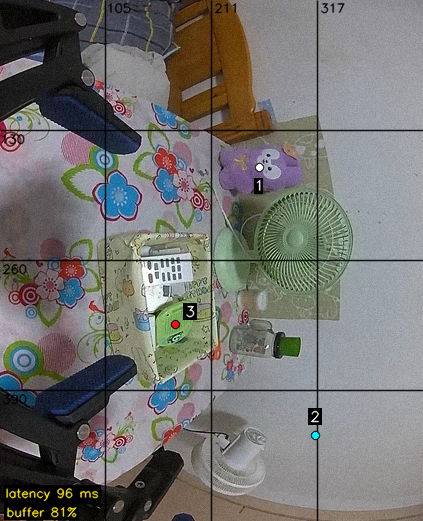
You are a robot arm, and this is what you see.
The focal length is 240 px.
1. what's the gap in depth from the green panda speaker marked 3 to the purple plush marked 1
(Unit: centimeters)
about 21.2 centimeters
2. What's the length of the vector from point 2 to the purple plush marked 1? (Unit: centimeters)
about 92.9 centimeters
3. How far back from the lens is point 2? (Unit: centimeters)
about 66.6 centimeters
